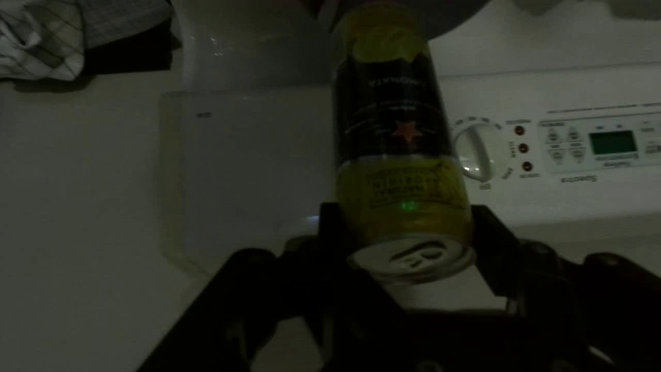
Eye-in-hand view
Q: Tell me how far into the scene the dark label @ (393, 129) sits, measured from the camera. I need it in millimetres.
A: 150 millimetres
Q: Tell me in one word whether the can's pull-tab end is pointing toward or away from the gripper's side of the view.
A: Toward
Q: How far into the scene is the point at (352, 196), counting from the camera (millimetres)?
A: 147 millimetres
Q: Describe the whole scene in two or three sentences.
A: In a dimly lit view, black gripper fingers hold a yellow drink can with a dark band and a red star. Behind it is a white appliance with a round knob, small red lights, buttons and a dark green display. Some cloth, part of it checked, lies in the upper left corner.
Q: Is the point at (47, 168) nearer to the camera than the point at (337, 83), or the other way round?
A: The point at (337, 83)
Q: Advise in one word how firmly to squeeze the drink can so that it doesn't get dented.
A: Gently
